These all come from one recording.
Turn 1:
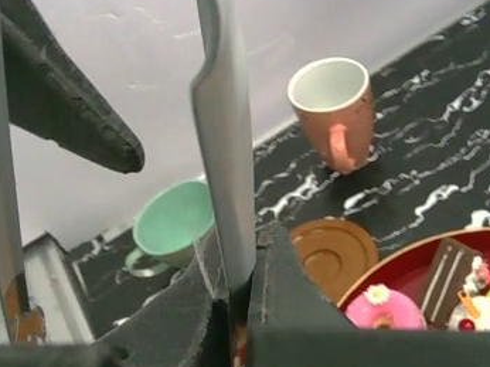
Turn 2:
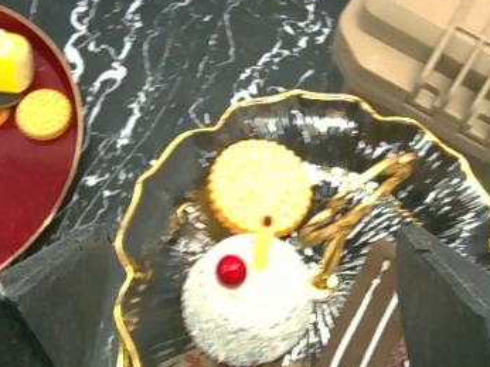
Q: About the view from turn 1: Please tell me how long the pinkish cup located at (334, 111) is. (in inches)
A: about 4.7 in
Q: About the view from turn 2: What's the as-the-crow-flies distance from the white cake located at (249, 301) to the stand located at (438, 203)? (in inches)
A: about 3.9 in
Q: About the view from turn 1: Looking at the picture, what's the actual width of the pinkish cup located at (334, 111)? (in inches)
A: about 3.0 in
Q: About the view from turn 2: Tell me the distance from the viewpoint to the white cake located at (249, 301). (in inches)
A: about 9.5 in
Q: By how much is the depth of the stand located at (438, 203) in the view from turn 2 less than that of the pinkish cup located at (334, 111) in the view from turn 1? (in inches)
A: 12.0 in
